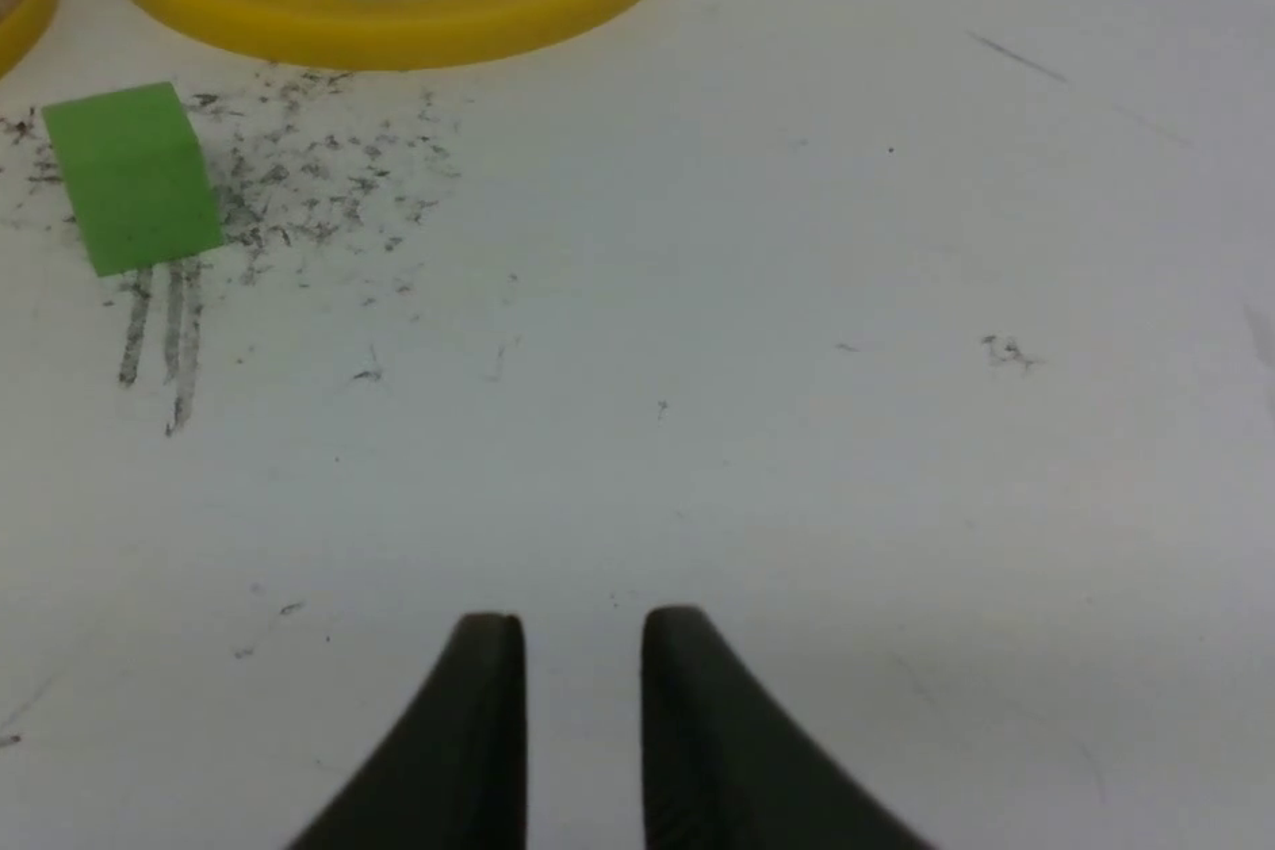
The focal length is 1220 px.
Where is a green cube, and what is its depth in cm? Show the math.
Pixel: (123, 137)
Endpoints: (109, 94), (163, 262)
Span in pixels = √((163 - 109)² + (262 - 94)²) = 176 px
Actual span ≈ 4.6 cm
Distance from the camera = focal length × actual span / span in pixels = 1220 × 4.6 / 176 = 31.9 cm
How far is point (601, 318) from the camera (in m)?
0.321
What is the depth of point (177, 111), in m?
0.328
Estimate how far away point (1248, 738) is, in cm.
23.5
